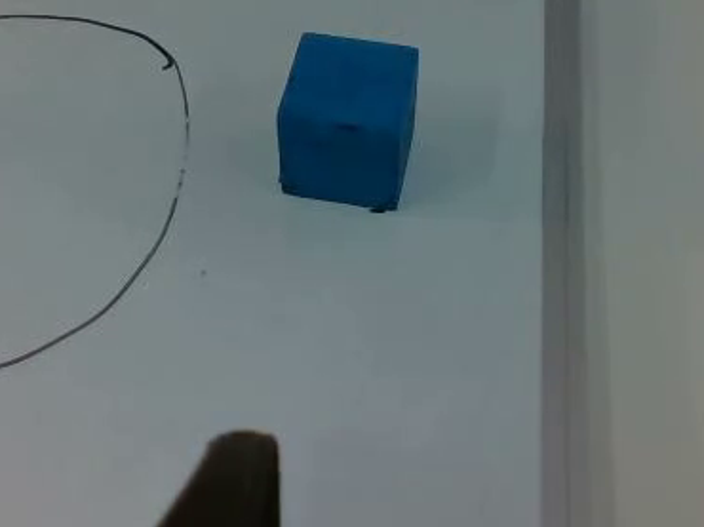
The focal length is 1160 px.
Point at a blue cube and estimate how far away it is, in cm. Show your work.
Pixel: (349, 118)
Endpoints: (334, 202), (358, 38)
Span in pixels = √((358 − 334)² + (202 − 38)²) = 166 px
Physical span ≈ 6.8 cm
Depth = focal length × physical span ÷ span in pixels = 1160 × 6.8 ÷ 166 = 47.5 cm
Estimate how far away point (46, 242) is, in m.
0.475
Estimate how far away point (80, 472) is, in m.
0.405
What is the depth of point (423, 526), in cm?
38.8
